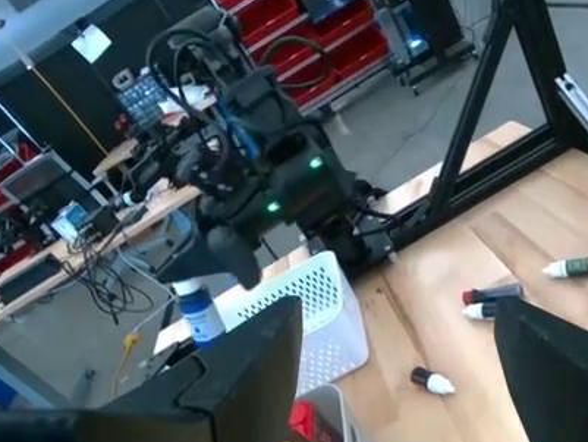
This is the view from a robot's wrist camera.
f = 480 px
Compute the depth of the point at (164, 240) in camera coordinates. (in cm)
Seen from the camera, the point at (164, 240) lies at a depth of 405 centimeters.

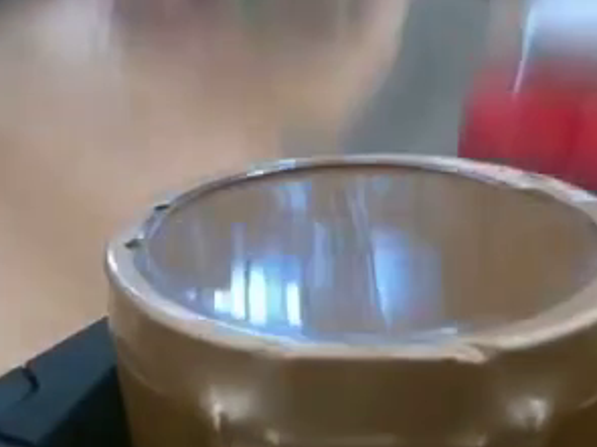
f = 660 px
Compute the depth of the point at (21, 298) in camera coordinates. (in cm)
Seen from the camera, the point at (21, 298) lies at a depth of 33 centimeters.

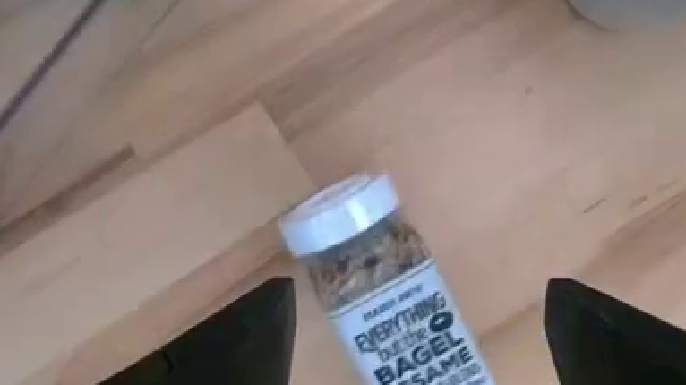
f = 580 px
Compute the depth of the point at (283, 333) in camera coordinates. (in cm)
Seen from the camera, the point at (283, 333) lies at a depth of 10 centimeters.

